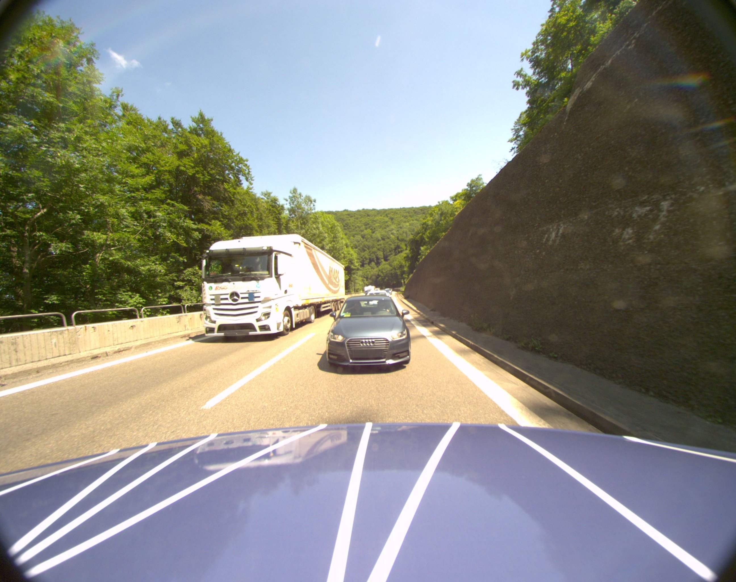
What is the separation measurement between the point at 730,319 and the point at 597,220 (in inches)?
100

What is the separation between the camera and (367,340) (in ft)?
16.7

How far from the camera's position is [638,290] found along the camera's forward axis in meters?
3.45

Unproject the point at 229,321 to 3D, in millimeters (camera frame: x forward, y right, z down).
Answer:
(8332, -4519, 884)

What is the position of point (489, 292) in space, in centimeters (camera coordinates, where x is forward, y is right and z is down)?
(806, 375, -4)

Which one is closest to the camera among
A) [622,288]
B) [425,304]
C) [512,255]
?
[622,288]

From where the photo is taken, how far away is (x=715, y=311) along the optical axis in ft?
8.62

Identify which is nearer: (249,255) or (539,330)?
(539,330)

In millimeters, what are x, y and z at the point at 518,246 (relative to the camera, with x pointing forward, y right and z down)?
(6901, 3971, -1255)

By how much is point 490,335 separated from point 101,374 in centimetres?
945

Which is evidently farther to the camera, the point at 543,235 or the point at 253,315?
the point at 253,315

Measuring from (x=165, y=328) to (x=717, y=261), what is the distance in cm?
1346

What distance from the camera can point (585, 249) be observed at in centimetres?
459

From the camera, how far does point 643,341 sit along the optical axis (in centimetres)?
322

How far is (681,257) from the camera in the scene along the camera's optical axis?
10.0 feet

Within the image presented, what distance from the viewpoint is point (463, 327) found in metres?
9.49

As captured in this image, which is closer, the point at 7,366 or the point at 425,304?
the point at 7,366

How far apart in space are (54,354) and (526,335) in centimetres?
1120

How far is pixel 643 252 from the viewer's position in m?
3.51

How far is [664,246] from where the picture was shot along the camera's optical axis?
3.28 metres

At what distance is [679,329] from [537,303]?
8.62 ft

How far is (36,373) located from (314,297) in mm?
9101

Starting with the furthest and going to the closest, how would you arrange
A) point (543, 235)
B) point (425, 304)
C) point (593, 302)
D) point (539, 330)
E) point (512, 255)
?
point (425, 304) → point (512, 255) → point (543, 235) → point (539, 330) → point (593, 302)
